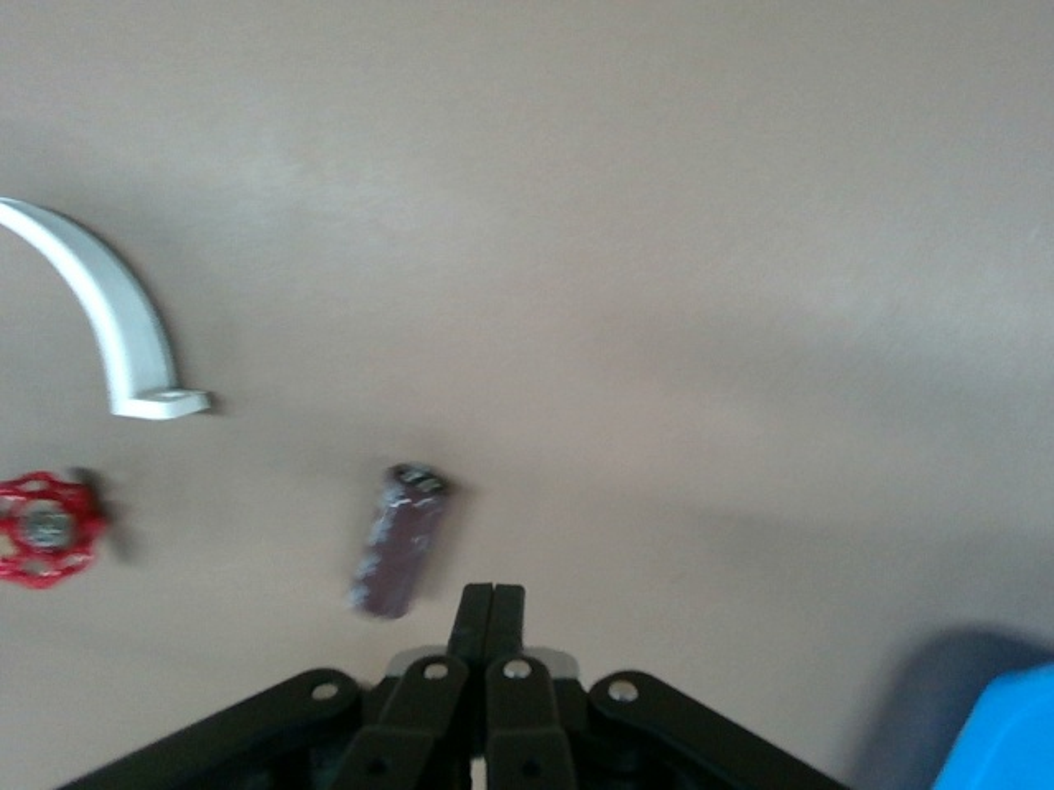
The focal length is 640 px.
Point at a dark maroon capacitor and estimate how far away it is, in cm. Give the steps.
Pixel: (415, 497)
Endpoints: (378, 616), (422, 466)
Span in the image = sqrt((422 - 378)^2 + (616 - 466)^2) = 156 px
Actual span: about 6.6 cm
Depth = focal length * actual span / span in the image = 640 * 6.6 / 156 = 27.1 cm
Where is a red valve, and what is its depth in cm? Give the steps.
Pixel: (53, 522)
Endpoints: (52, 476), (52, 585)
Span in the image = 585 - 476 = 109 px
Actual span: about 4.8 cm
Depth = focal length * actual span / span in the image = 640 * 4.8 / 109 = 28.2 cm
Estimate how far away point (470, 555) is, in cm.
29.3
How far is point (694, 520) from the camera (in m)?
0.280
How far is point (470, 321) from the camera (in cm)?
27.2
